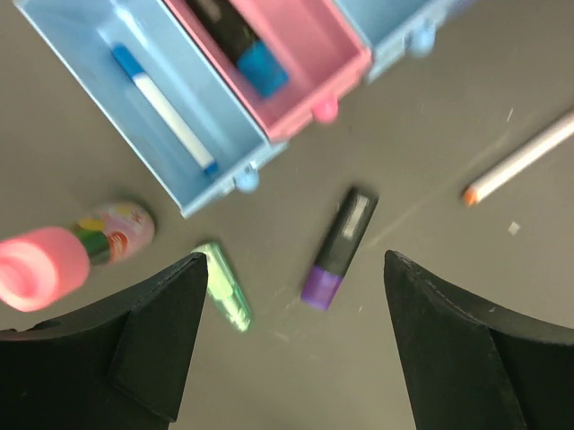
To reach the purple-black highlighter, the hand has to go right.
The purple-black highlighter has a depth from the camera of 28.2 centimetres.
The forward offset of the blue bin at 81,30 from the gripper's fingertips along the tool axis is 18.6 centimetres.
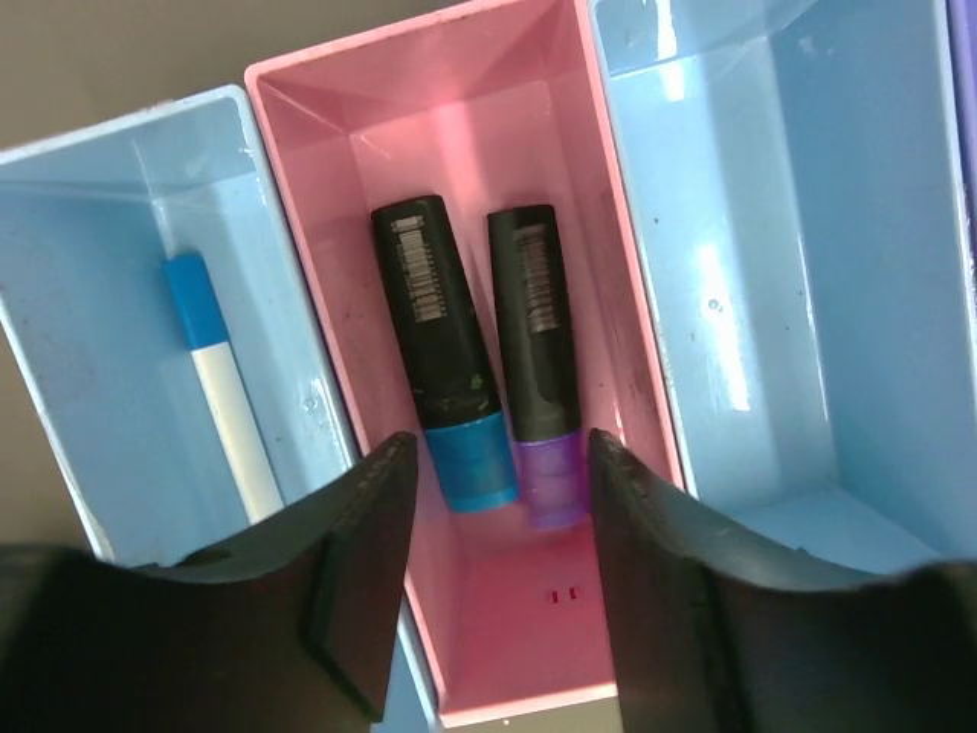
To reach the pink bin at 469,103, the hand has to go left.
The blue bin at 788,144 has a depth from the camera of 19.3 centimetres.
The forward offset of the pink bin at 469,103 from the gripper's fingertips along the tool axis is 10.5 centimetres.
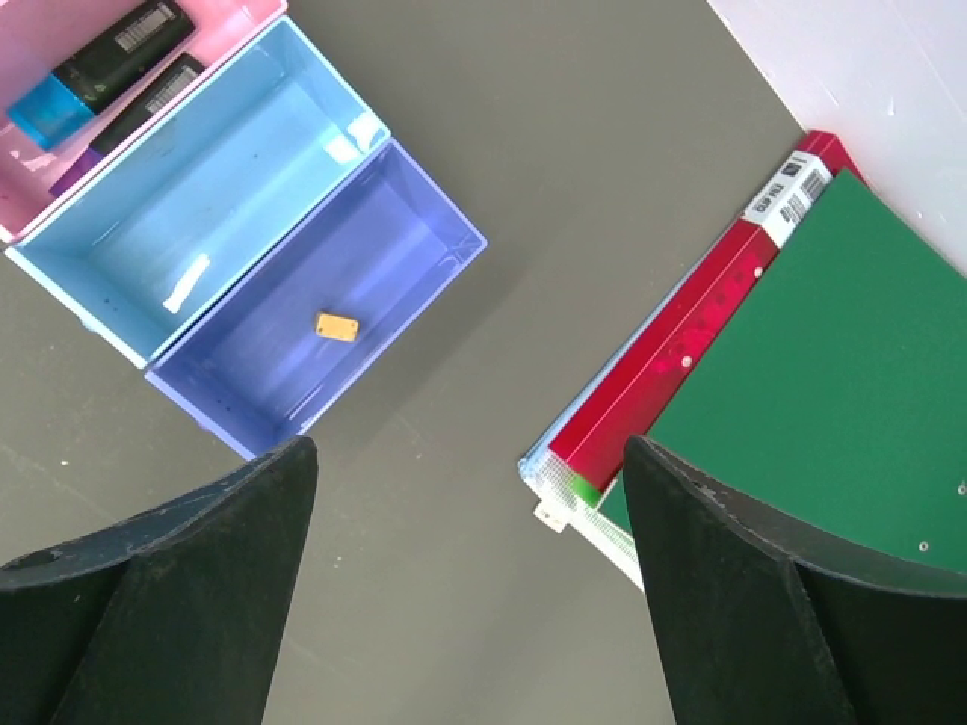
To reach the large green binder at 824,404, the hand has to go right.
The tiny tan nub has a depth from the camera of 33.3 centimetres.
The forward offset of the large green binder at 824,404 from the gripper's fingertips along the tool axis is 17.5 centimetres.
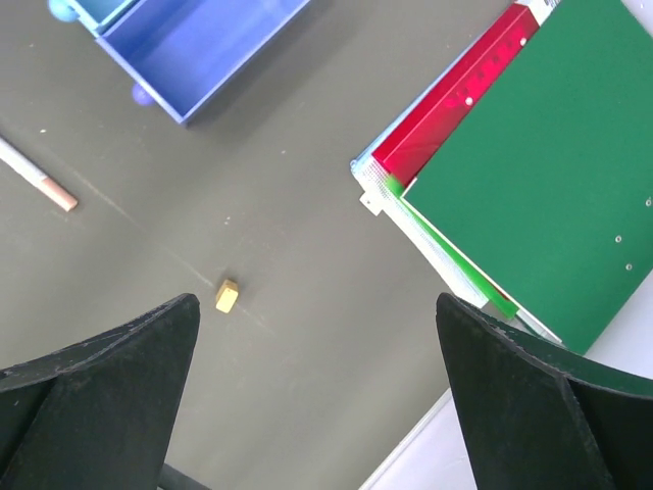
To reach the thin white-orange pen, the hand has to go left.
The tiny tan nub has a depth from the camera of 37.3 centimetres.
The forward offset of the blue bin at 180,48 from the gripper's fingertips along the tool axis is 27.5 centimetres.
